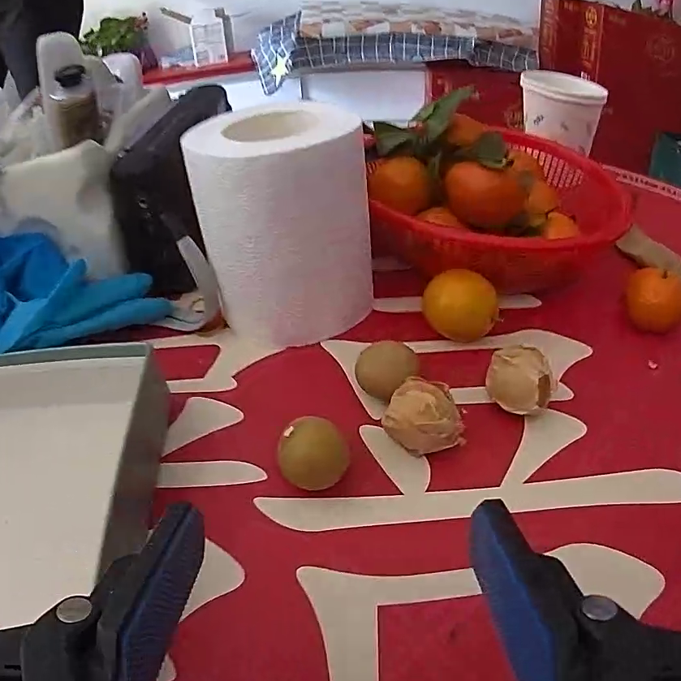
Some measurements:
**Return the name of the smaller real object: the tangerine or the paper towel roll.**
tangerine

**Which way, left or right, should the paper towel roll be dragged across the image to reach the tangerine?**
right

**To reach the paper towel roll, which is stationary, would the paper cup move closer to the camera or farther from the camera?**
closer

**In the wrist camera image, does the paper towel roll need to be moved right or left to be at the paper cup?**
right

**Assuming the paper towel roll stays put, should the paper cup be carried down or up in the picture to reach it?**
down

